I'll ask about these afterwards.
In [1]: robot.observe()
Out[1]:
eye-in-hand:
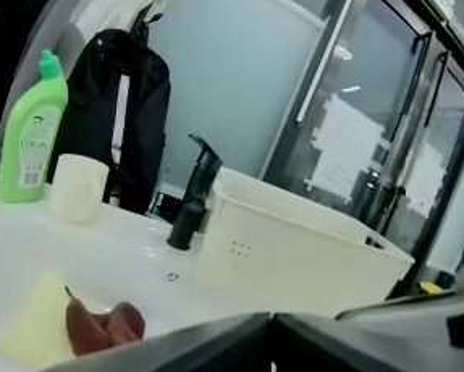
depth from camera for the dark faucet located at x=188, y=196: 0.44 meters
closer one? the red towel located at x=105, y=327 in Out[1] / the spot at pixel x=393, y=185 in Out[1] the red towel located at x=105, y=327 in Out[1]
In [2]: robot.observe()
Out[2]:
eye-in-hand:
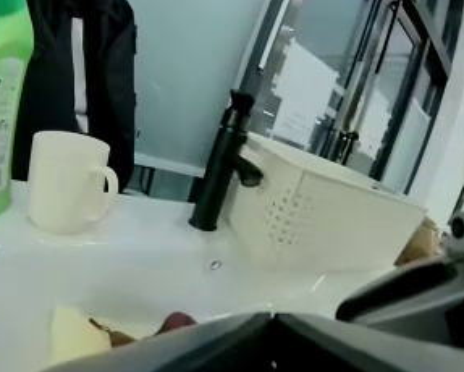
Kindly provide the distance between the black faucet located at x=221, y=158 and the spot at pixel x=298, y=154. 0.24 meters
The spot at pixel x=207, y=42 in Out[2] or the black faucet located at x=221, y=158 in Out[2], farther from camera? the spot at pixel x=207, y=42 in Out[2]
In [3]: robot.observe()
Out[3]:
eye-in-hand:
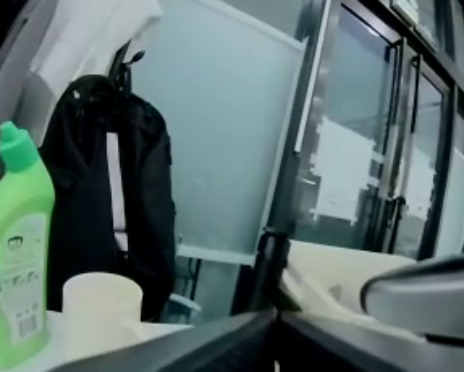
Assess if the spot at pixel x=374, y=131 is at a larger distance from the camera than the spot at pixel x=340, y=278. yes
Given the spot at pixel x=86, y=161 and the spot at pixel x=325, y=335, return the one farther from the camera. the spot at pixel x=86, y=161
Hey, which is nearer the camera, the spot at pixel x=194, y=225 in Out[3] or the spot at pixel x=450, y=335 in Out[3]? the spot at pixel x=450, y=335 in Out[3]
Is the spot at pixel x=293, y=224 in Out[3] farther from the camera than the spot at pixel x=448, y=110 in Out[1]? no
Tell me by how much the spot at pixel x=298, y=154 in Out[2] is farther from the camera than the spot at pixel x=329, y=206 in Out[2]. 0.25 meters
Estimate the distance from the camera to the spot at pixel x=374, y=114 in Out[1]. 1.40 meters
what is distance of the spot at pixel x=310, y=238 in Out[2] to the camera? 0.29 meters
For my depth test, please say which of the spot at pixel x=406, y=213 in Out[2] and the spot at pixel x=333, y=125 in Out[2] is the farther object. the spot at pixel x=333, y=125 in Out[2]
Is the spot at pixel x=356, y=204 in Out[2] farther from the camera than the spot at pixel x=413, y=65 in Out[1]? no
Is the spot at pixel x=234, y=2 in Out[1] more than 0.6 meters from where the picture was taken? yes
